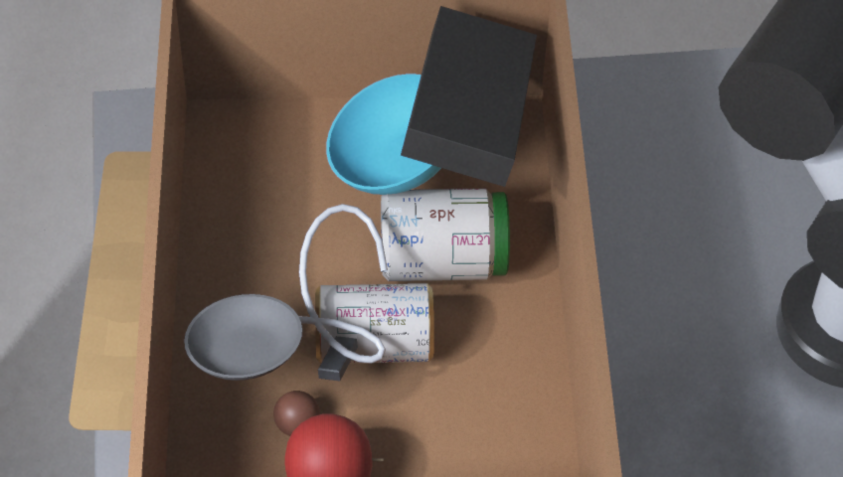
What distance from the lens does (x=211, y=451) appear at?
172.7 cm

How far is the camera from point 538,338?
71.43 inches

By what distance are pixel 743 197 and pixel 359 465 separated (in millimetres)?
539

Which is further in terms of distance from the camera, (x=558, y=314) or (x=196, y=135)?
(x=196, y=135)

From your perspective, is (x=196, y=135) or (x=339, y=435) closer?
(x=339, y=435)

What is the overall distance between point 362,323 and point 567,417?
0.212m

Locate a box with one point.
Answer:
(470,96)

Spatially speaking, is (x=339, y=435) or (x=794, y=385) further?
(x=794, y=385)

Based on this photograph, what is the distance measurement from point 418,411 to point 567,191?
0.253 metres

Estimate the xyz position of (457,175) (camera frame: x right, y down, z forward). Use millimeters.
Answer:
(38, -65, 1940)

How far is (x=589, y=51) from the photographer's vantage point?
10.054 ft

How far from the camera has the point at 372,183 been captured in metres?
1.832

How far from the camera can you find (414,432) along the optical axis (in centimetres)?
174.5

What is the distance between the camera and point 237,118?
1983 millimetres

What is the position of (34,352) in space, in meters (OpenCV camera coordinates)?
(-0.551, 0.162, 2.673)

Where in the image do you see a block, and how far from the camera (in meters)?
(337, 360), 1.704 meters

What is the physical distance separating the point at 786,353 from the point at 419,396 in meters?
0.360

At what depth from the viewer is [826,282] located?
1.754m

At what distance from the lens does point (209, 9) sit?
1.895 m
